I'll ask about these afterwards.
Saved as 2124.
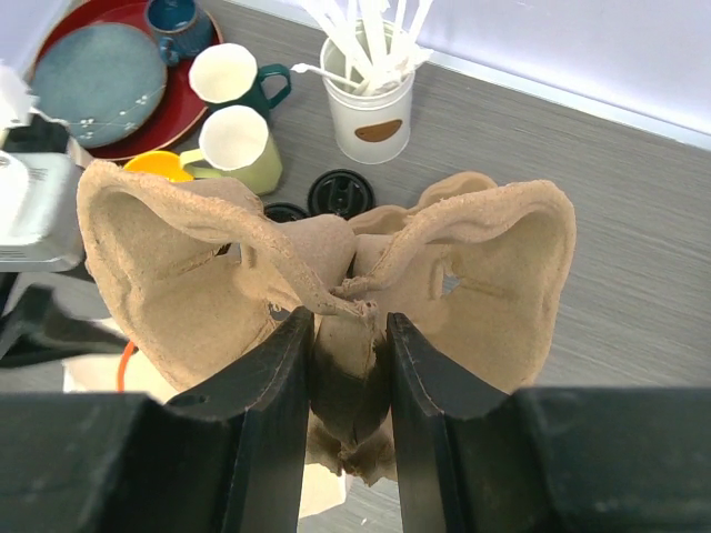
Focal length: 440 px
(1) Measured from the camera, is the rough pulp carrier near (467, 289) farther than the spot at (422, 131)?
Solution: no
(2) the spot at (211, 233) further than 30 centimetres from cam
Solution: no
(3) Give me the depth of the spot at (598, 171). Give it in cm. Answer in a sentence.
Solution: I'd say 58.6 centimetres.
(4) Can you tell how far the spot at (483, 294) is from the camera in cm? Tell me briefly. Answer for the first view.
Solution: 18.0 centimetres from the camera.
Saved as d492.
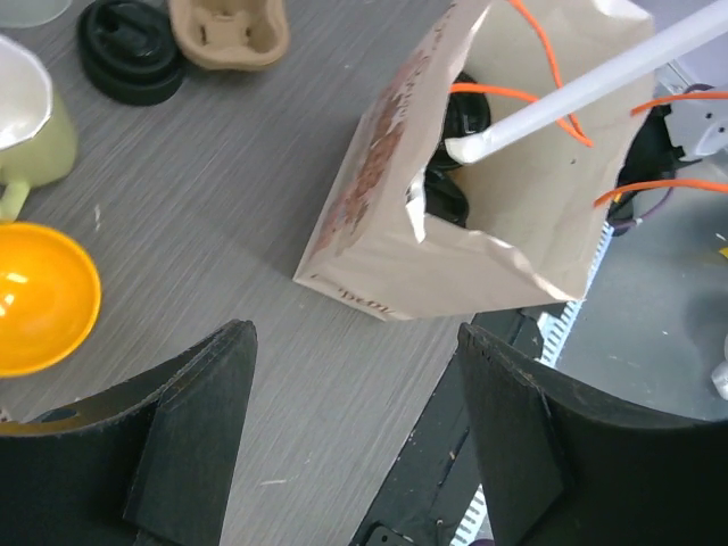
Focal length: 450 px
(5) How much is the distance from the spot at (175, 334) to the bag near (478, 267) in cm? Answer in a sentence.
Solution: That's roughly 28.8 centimetres.
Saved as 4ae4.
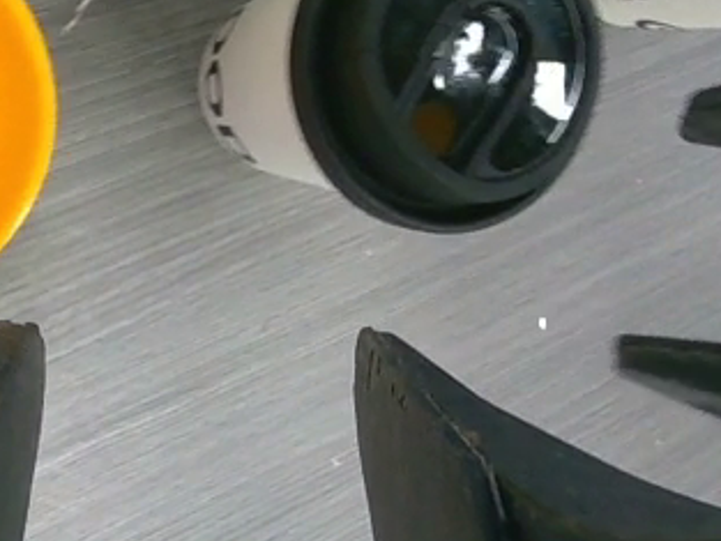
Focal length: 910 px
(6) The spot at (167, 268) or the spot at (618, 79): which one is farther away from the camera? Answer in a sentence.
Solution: That's the spot at (618, 79).
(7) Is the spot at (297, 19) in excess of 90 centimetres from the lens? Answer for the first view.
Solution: no
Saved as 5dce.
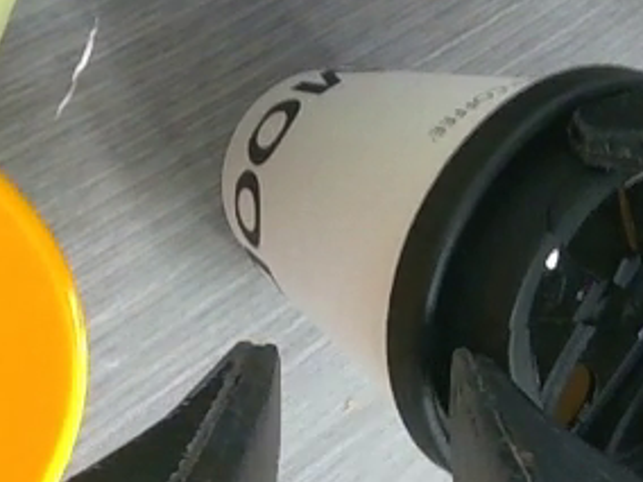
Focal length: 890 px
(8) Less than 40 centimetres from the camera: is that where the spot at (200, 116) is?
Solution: yes
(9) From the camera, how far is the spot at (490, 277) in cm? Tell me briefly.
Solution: Around 14.4 centimetres.
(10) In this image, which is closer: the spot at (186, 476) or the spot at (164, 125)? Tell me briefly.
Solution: Going with the spot at (186, 476).
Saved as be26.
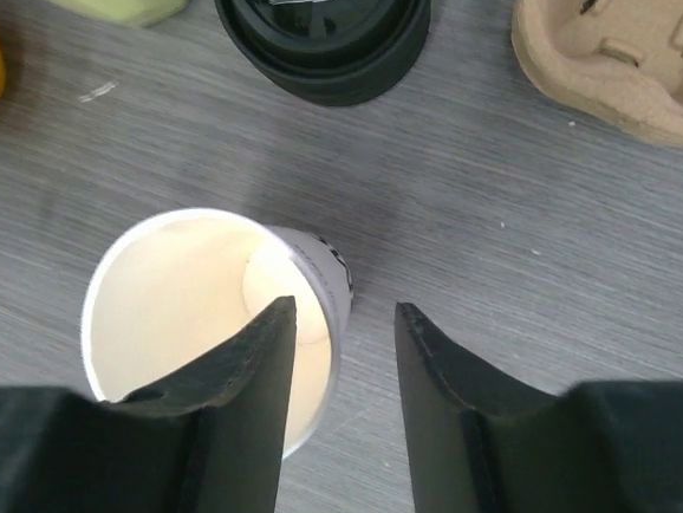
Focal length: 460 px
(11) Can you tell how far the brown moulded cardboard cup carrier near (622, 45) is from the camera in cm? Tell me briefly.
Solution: Roughly 19.2 centimetres.
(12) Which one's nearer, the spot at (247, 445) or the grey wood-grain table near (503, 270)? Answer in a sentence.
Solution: That would be the spot at (247, 445).
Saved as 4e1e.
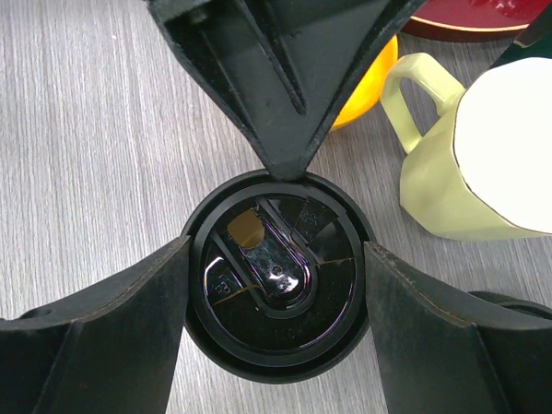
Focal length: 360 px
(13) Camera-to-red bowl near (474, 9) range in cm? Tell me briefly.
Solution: Maybe 28.9 centimetres.
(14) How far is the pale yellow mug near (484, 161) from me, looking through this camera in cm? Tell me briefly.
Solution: Roughly 15.7 centimetres.
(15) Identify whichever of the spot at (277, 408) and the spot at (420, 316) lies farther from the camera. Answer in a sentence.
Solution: The farther one is the spot at (277, 408).
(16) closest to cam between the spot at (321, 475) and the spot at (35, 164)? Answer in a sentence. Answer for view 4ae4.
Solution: I'd say the spot at (35, 164).
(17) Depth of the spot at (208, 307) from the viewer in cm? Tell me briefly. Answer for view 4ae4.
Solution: Maybe 33.6 centimetres.
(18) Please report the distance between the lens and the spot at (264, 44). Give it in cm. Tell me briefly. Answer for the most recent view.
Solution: Somewhere near 9.7 centimetres.
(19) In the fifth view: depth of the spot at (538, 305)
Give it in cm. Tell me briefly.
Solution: Approximately 23.2 centimetres.
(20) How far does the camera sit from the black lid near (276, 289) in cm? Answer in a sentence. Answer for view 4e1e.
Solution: It's 13.9 centimetres away.
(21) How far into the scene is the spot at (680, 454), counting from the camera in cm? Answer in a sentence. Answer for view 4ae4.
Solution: Its depth is about 47.4 centimetres.
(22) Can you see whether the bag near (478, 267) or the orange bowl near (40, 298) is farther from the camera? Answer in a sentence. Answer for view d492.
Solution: It would be the orange bowl.
